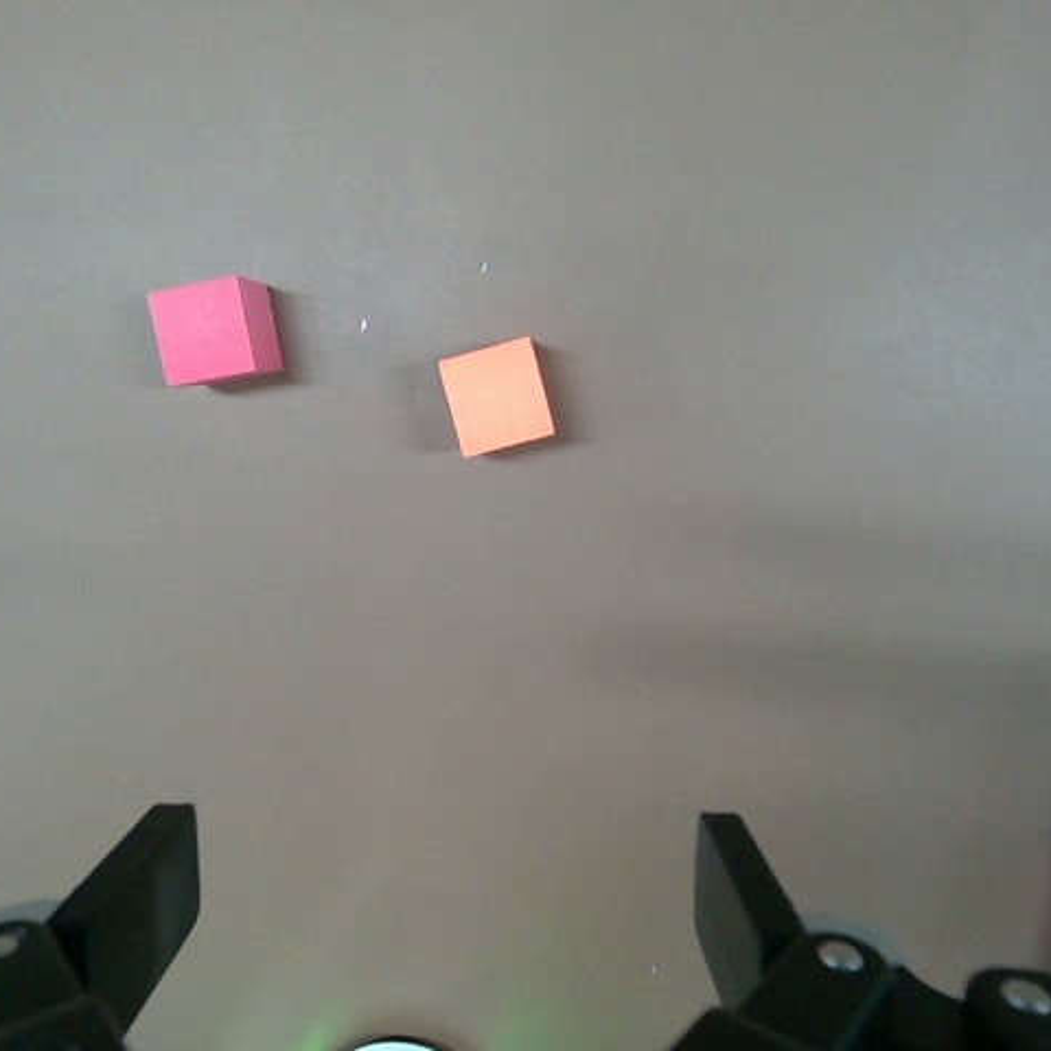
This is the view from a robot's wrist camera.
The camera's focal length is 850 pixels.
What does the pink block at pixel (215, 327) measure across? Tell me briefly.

Something like 2.9 inches.

